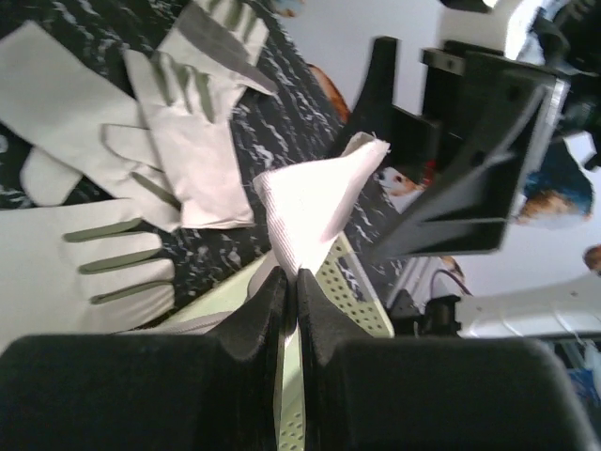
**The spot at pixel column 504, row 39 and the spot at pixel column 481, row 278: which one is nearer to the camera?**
spot at pixel column 504, row 39

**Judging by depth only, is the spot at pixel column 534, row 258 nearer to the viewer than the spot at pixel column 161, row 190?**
no

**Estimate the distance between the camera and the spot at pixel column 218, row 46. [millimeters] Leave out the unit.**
587

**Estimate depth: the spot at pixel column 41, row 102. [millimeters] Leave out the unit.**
381

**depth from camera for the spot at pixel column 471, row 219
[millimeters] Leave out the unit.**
210

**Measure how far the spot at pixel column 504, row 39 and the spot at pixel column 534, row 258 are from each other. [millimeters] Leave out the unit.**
714

